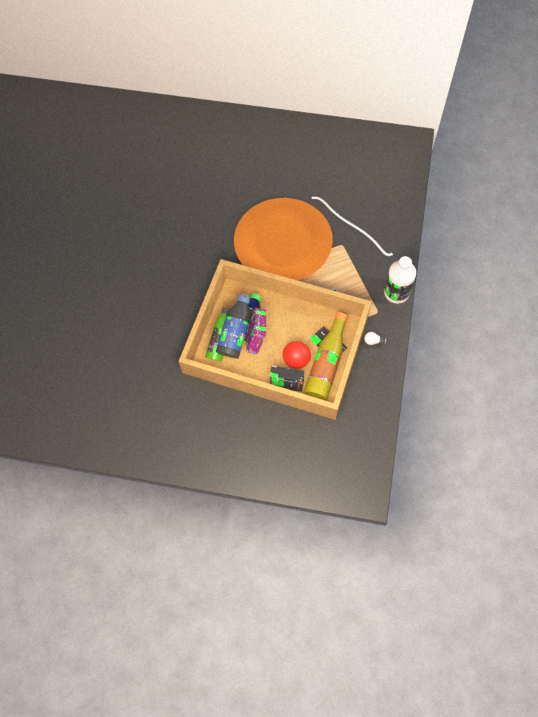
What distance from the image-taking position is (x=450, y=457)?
253.9 centimetres

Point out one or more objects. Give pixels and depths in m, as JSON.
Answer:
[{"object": "bottle", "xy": [326, 360], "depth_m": 1.795}, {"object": "plate", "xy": [284, 238], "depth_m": 2.003}]

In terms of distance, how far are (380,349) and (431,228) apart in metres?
1.190

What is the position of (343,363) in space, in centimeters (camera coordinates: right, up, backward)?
(18.7, -1.1, -185.7)

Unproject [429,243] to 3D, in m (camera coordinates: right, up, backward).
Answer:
(0.624, 0.447, -2.873)

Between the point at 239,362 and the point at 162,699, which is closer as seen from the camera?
the point at 239,362

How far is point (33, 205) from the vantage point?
81.48 inches

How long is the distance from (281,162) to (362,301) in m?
0.529

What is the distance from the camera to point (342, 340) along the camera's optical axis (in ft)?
6.173

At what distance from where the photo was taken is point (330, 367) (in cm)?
179.3

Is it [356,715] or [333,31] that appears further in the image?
[356,715]

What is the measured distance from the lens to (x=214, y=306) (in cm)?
192.1

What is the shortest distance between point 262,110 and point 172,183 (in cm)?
35.7

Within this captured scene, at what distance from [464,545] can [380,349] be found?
2.993ft

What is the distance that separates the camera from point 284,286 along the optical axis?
1.892 meters

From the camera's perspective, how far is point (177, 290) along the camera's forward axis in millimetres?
1953

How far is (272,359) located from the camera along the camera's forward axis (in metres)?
1.866

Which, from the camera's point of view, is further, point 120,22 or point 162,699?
point 162,699
